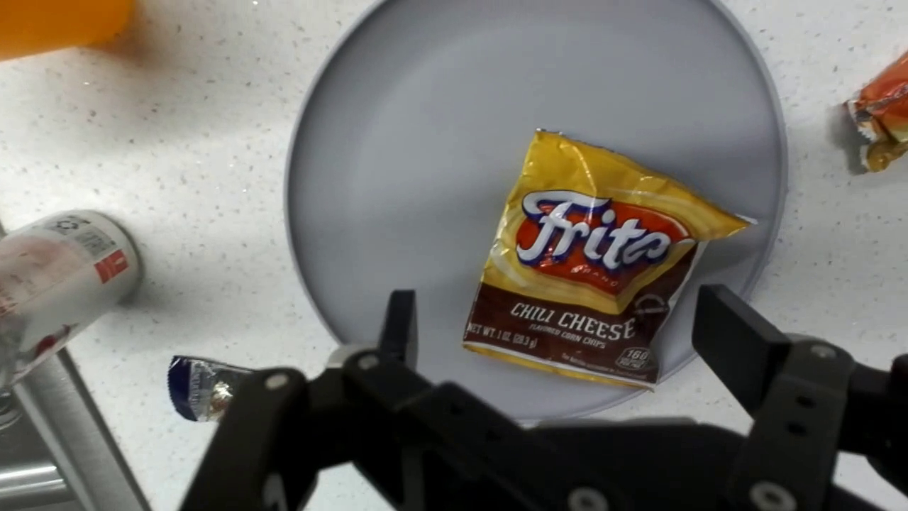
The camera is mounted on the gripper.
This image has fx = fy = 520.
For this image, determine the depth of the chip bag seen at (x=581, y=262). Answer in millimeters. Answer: 280
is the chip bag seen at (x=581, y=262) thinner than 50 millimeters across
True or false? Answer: false
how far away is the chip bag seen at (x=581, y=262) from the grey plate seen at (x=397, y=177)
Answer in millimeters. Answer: 109
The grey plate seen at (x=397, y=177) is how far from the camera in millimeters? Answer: 280
